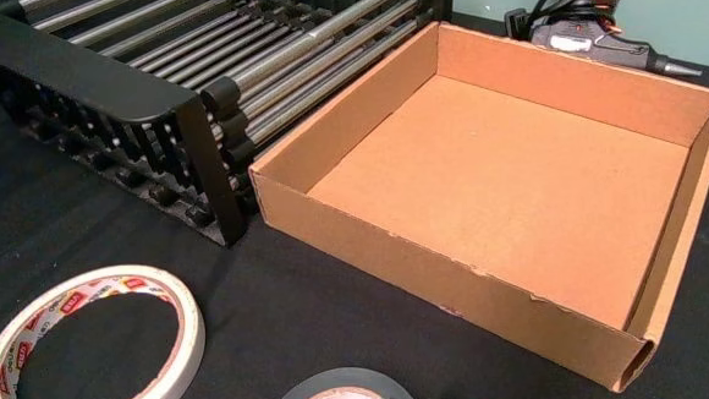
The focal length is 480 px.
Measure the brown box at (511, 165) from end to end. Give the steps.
Physical size ≈ 20.4 cm
Endpoints: (349, 87), (688, 250)
Apparent size = √((688 - 349)² + (250 - 87)²) = 376 px
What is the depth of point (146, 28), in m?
0.388
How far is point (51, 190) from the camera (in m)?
0.302
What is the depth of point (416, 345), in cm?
22.1
